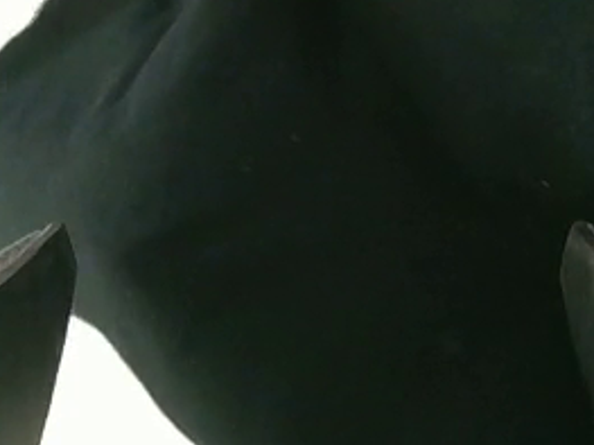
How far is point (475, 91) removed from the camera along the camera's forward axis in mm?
151

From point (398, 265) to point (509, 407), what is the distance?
0.100 feet

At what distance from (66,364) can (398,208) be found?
0.234 m

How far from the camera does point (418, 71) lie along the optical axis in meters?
0.158

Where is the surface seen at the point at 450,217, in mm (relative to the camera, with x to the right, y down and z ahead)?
(28, -1, 159)

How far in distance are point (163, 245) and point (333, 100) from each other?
0.133 feet

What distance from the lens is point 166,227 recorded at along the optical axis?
16.1 centimetres

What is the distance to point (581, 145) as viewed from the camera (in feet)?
0.454

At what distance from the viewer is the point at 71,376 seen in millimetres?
356

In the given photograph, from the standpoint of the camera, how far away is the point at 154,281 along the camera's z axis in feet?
0.533

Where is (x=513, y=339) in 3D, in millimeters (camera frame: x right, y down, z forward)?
(37, 20, 152)

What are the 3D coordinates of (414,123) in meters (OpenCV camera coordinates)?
(0.022, -0.018, 0.161)

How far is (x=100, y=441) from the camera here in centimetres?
33.8

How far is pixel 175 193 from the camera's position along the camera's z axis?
161mm

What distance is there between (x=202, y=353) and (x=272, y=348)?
1.3 centimetres

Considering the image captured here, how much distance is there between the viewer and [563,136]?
0.141 meters
